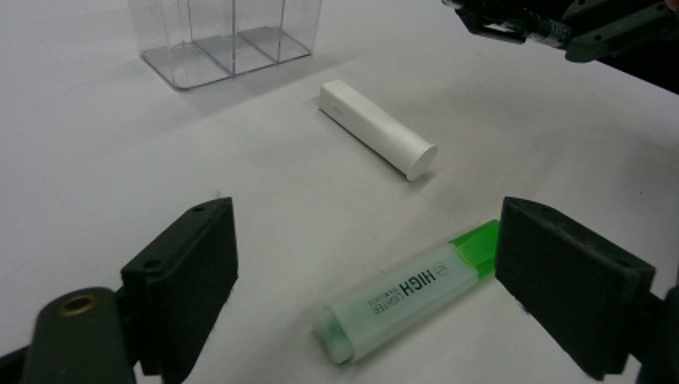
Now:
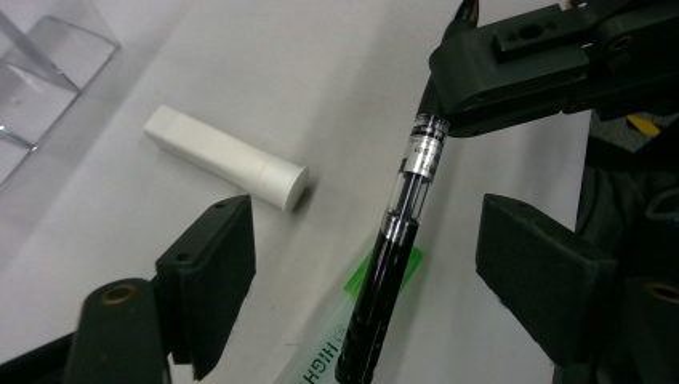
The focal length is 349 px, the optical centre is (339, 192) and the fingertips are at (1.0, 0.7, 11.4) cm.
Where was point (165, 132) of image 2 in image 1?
[337, 92]
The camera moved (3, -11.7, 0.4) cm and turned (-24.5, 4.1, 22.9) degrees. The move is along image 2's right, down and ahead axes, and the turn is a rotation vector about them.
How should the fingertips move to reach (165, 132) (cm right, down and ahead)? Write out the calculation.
In image 1: (337, 92)
Lens distortion: small
With the camera's turn undone = (337, 92) rotated by (24.5, -4.1, -22.9) degrees = (224, -85)
Shift in y = -85 - 132 = -217 px
Pixels from centre = -85 - 192 = -277 px
Depth = (focal length * move down - pixels from centre * move ahead) / shift = (349 * (-11.7) - (-277) * 0.4) / (-217) = (-4083.3 - (-110.8)) / (-217) = -3972.5 / (-217) = 18.3 cm
Right of the camera = (x - centre x) * depth / focal length = (165 - 339) * 18.3 / 349 = -9.1 cm
Down from the camera = (y - centre y) * depth / focal length = (132 - 192) * 18.3 / 349 = -3.1 cm
Offset = (right, down, depth) - fingertips = (-9.1, -3.1, 18.3) - (1.0, 0.7, 11.4) = (-10.1, -3.8, 6.9) cm
Between the fingers? no
